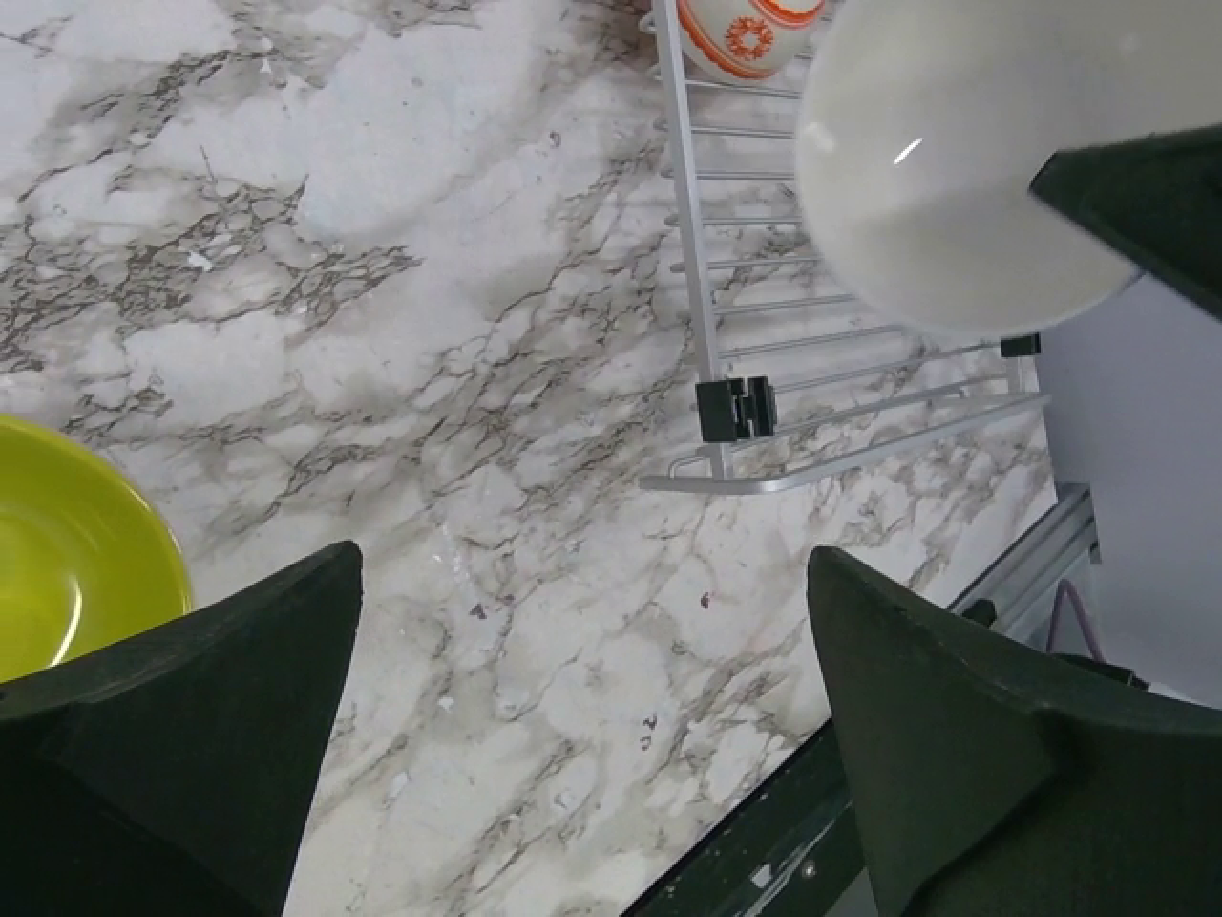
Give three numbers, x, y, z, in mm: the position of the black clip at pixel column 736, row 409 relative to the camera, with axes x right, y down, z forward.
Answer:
(57, -28, 360)
